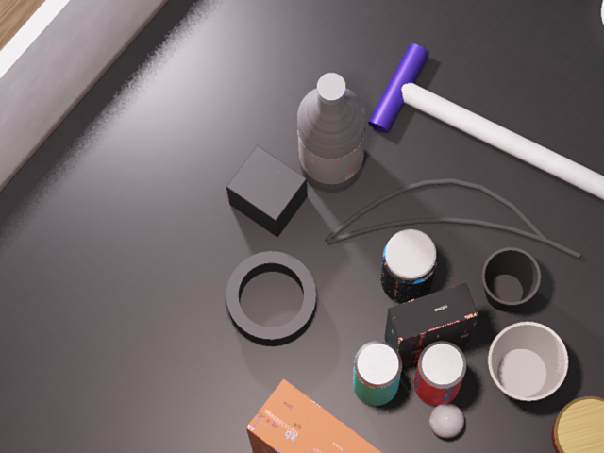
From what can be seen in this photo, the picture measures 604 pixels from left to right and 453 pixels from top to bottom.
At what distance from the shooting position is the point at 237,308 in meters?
2.437

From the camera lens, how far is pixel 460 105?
8.335 feet

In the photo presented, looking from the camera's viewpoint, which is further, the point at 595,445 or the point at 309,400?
the point at 595,445

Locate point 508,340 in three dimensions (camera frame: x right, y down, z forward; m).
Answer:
(0.236, 0.130, 2.423)

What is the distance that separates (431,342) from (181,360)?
30.7cm

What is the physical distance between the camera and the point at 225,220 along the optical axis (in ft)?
8.238

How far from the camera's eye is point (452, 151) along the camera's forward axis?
99.49 inches

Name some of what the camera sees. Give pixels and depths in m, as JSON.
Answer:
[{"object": "ball", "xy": [446, 420], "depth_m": 2.411}]

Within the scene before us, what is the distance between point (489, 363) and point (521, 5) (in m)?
0.467

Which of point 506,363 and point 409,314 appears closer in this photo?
point 409,314

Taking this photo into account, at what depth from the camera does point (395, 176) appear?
8.269 ft

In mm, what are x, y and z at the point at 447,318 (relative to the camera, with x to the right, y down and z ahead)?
(158, 100, 2295)

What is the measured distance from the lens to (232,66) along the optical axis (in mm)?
2556

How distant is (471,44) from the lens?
8.393 feet

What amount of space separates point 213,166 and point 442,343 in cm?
37.9

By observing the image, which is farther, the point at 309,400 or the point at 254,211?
the point at 254,211

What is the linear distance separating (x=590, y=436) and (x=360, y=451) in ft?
1.110

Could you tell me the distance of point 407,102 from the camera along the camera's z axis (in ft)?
8.286
